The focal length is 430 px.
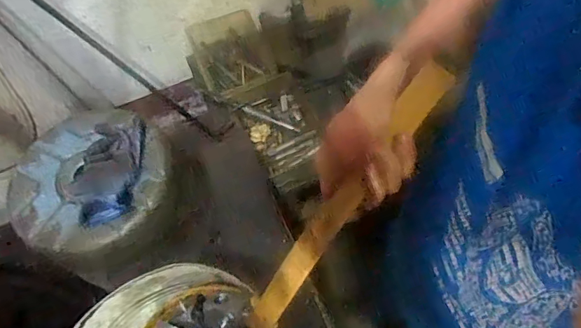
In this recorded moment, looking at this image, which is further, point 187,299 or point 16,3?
point 16,3

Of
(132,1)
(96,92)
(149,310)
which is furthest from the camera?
(96,92)

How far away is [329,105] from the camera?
3.437 ft

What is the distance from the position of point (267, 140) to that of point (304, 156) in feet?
0.317

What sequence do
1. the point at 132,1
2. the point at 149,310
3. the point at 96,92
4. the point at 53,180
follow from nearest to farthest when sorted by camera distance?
the point at 149,310 < the point at 53,180 < the point at 132,1 < the point at 96,92

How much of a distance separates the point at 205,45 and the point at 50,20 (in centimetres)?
36.9

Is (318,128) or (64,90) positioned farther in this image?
(64,90)

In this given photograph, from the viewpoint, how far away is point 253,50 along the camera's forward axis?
1231mm

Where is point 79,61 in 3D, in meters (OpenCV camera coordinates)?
(-0.578, -0.282, 1.241)

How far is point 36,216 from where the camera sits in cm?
57.6

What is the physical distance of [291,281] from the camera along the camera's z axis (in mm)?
396

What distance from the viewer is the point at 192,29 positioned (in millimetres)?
1177

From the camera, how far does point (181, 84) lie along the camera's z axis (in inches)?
58.22

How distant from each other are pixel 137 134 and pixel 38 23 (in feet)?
2.308

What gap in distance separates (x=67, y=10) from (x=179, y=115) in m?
0.508

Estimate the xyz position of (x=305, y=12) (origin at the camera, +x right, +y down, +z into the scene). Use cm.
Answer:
(4.4, -41.5, 119.0)

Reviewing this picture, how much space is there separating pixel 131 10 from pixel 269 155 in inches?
22.79

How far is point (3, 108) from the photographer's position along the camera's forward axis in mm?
976

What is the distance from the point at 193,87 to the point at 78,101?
0.354m

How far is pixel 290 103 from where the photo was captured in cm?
107.0

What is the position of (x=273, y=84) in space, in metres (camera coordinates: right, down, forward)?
(-0.040, -0.196, 1.074)

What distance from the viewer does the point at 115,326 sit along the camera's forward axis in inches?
19.91

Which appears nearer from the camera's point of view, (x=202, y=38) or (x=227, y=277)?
(x=227, y=277)
